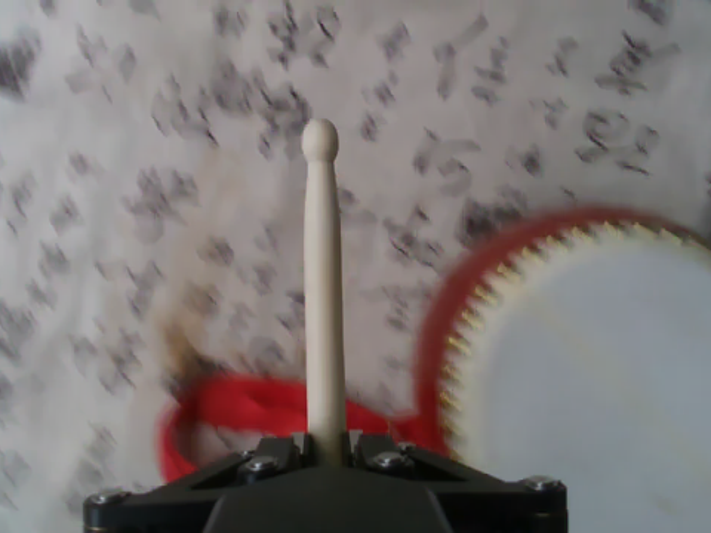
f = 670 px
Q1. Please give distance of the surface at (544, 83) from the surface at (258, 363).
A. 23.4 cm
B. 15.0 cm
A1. A.

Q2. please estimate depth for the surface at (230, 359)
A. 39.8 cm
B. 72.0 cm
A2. A.

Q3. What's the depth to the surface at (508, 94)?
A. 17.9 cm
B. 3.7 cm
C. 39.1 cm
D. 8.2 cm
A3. C.

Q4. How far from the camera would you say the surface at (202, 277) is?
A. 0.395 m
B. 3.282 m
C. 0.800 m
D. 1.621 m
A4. A.

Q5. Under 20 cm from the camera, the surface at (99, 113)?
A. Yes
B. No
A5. B.

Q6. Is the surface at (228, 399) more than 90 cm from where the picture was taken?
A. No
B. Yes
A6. A.

